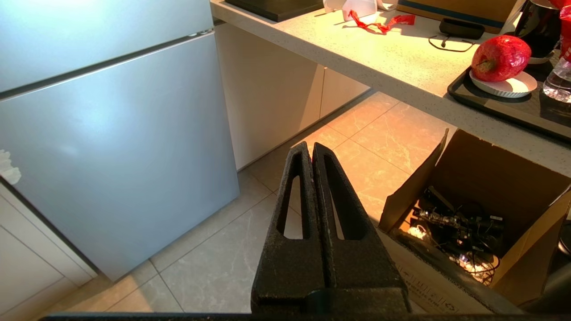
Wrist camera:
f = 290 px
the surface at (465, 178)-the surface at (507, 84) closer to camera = surface at (507, 84)
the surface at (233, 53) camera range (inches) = 38.8
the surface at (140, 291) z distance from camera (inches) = 40.9
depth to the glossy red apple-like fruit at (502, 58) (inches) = 18.2
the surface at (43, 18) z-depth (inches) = 21.6
